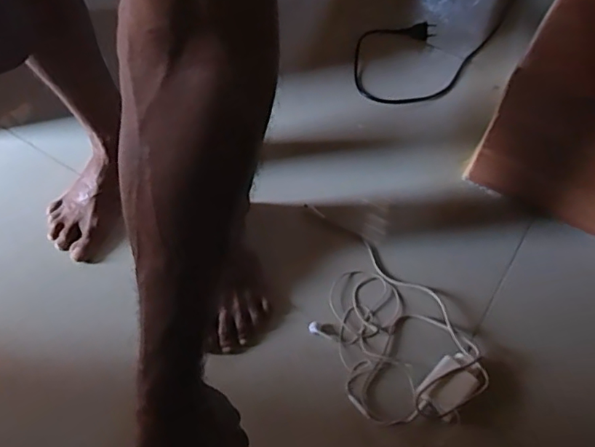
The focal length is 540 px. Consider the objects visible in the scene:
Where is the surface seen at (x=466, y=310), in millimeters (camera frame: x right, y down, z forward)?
(241, 124, 768)

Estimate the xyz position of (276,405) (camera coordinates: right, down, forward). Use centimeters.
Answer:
(-3.0, 25.2, 74.9)

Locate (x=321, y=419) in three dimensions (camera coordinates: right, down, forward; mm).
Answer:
(32, 258, 710)

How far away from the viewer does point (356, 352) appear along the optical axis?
720mm

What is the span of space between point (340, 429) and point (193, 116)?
1.770ft

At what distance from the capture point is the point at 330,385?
2.301 ft

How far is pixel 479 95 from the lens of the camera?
99.6cm

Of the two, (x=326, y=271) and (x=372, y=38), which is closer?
(x=326, y=271)

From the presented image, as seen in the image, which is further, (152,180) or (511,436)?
(511,436)

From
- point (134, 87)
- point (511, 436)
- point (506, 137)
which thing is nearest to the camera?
point (134, 87)

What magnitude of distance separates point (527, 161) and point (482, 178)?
0.098 meters

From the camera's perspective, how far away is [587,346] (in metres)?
0.944

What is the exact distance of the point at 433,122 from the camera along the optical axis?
959mm

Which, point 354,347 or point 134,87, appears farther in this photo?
point 354,347

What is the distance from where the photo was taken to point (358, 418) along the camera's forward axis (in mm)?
673

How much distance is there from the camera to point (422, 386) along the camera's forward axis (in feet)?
2.238

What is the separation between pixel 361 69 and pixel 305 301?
49.0 cm

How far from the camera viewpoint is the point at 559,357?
0.964 meters

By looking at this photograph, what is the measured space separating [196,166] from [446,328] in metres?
0.536

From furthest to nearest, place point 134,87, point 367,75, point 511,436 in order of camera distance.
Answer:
1. point 367,75
2. point 511,436
3. point 134,87

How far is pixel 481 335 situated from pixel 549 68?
369 mm

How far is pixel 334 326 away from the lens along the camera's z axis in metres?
0.739

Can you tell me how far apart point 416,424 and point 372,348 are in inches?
4.29
